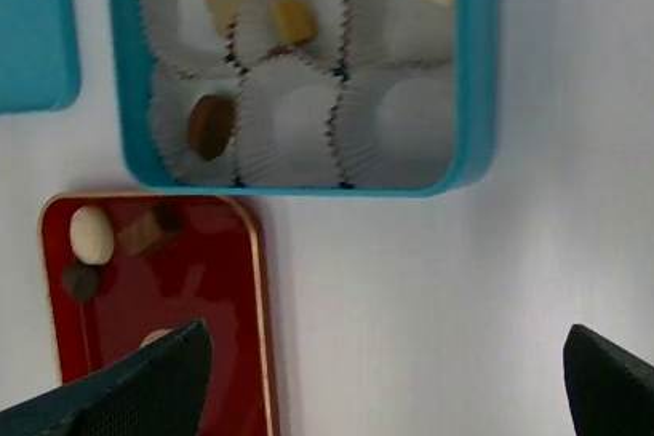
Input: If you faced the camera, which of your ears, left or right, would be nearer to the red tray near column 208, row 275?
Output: right
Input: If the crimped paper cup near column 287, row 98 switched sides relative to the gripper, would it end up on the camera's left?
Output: no
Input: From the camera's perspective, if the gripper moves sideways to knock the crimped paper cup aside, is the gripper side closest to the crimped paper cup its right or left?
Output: left
